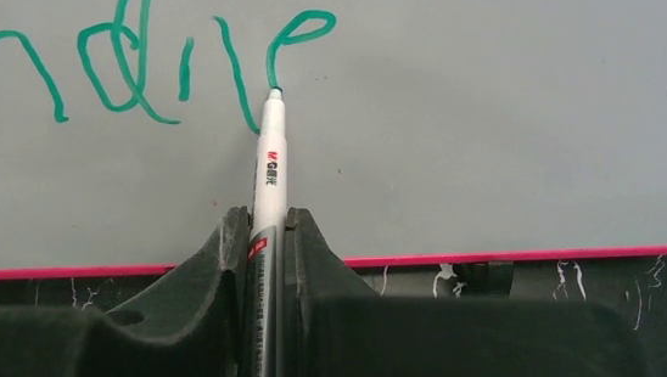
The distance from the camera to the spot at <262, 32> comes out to 18.0 cm.
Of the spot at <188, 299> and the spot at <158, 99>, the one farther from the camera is the spot at <158, 99>.
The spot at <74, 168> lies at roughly 20.6 cm from the camera.
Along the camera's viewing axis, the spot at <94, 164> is 20.6 cm out.
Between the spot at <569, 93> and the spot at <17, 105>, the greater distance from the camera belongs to the spot at <569, 93>.
